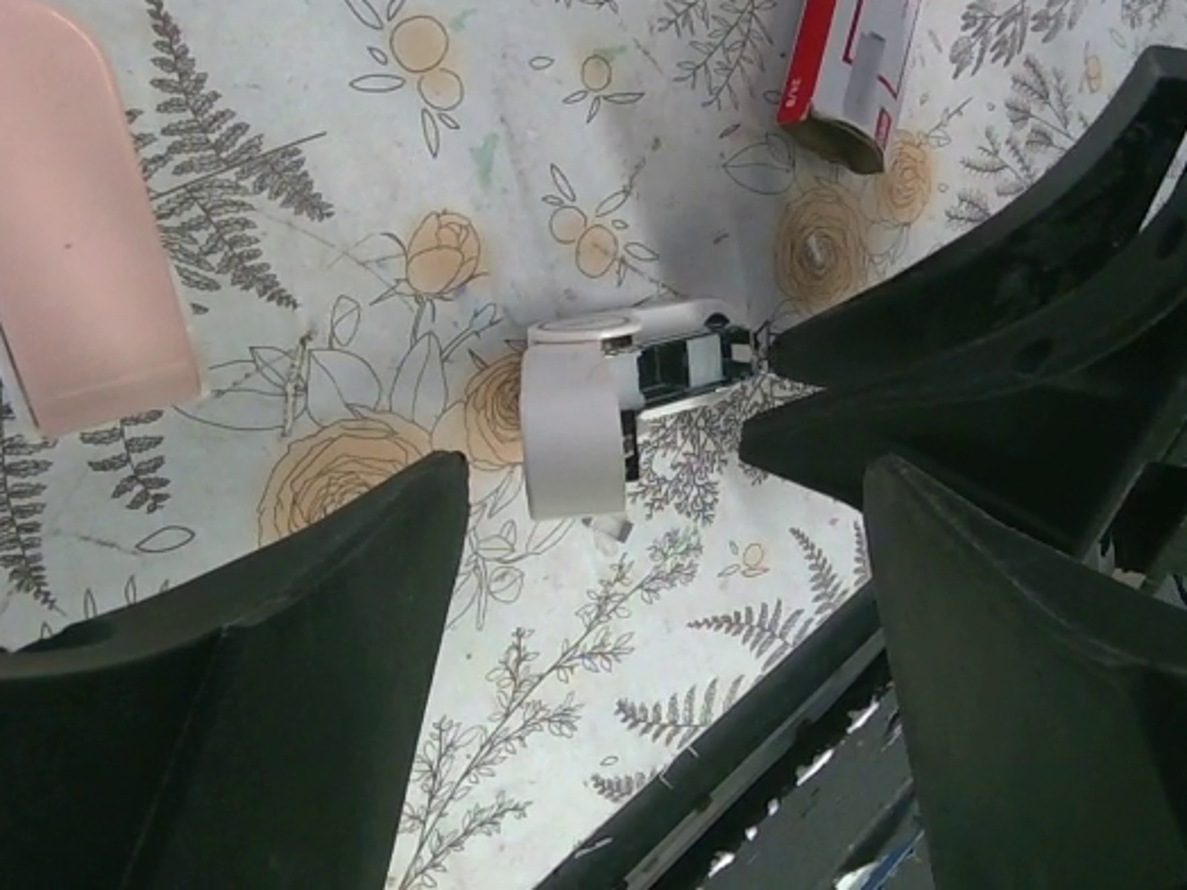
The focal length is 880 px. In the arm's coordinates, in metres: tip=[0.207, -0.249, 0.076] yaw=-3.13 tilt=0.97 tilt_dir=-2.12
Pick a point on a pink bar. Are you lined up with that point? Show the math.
Pink bar: pixel (50, 198)
Where the gripper would land, going straight down: (531, 428)
Error right in the image ≈ -0.081 m
Error up in the image ≈ 0.044 m
Image right, in the arm's axes = (cos(yaw), sin(yaw)) = (cos(-3.13), sin(-3.13)) = (-1.000, -0.012)
Image up, in the arm's axes = (-sin(yaw), cos(yaw)) = (0.012, -1.000)
Move = error right × image right + error up × image up = -0.081 × (-1.000, -0.012) + 0.044 × (0.012, -1.000) = (0.082, -0.043) m
New position = tip + move = (0.207, -0.249) + (0.082, -0.043) = (0.289, -0.292) m
Length of the move = √(0.082² + (-0.043)²) = 0.093 m
Lined up (within 0.02 m)? 0.093 ≥ 0.02, so no
